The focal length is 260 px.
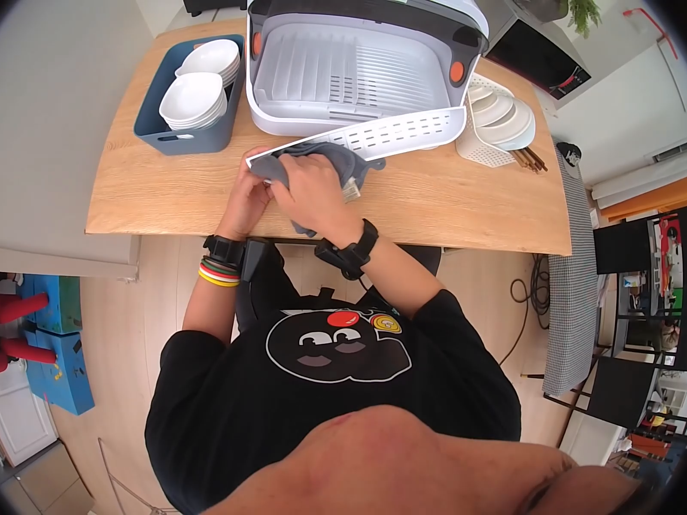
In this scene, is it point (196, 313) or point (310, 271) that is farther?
point (310, 271)

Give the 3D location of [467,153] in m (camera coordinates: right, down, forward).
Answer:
(0.256, -0.213, 0.467)

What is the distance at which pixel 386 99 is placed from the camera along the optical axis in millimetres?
439

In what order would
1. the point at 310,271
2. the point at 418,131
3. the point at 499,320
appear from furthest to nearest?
the point at 499,320, the point at 310,271, the point at 418,131

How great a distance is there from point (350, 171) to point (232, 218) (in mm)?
179

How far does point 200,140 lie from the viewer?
1.131ft

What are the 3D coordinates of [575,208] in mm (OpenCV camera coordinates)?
(1288, -266, 1009)

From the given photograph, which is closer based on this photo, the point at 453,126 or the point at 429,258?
the point at 453,126

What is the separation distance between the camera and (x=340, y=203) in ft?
1.15

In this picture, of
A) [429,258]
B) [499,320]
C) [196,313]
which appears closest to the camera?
[196,313]

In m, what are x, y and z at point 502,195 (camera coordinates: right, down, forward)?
(0.358, -0.138, 0.502)

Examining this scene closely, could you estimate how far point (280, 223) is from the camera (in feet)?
1.39

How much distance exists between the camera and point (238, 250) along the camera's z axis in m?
0.37

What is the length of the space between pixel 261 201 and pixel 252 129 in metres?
0.16

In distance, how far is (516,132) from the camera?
378mm

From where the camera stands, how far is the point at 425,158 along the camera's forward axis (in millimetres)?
470

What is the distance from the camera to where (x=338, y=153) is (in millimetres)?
354

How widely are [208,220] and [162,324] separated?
42.77 inches

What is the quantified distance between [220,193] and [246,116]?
16.8cm

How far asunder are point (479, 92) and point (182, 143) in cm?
57.1

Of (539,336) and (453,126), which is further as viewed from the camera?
(539,336)

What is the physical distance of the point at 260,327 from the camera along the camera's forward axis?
12.41 inches

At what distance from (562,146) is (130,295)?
8.784 feet
